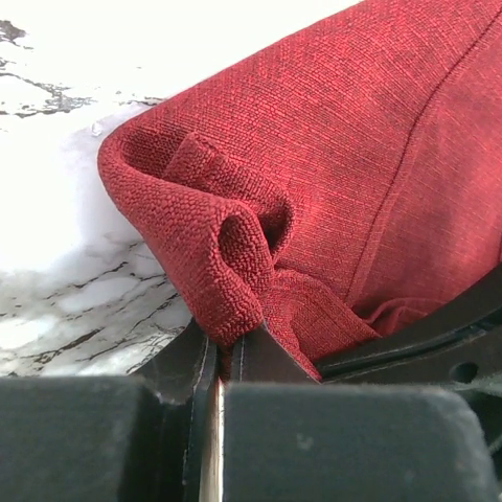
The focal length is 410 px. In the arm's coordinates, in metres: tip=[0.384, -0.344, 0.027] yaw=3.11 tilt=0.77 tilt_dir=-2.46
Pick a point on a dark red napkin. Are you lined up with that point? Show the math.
Dark red napkin: at (324, 190)
Spot straight below the gripper: (220, 298)
Offset right in the picture ≈ 0.049 m
Offset up in the picture ≈ 0.035 m
Picture right, in the arm's axes = (cos(yaw), sin(yaw)) = (cos(3.11), sin(3.11)) = (-1.000, 0.032)
Picture up, in the arm's axes = (-sin(yaw), cos(yaw)) = (-0.032, -1.000)
Move = offset right × picture right + offset up × picture up = 0.049 × (-1.000, 0.032) + 0.035 × (-0.032, -1.000) = (-0.050, -0.033) m
Target = tip + move = (0.384, -0.344) + (-0.050, -0.033) = (0.334, -0.377) m
Distance to move = √((-0.050)² + (-0.033)²) = 0.060 m
Lined up (within 0.02 m)? 0.060 ≥ 0.02, so no
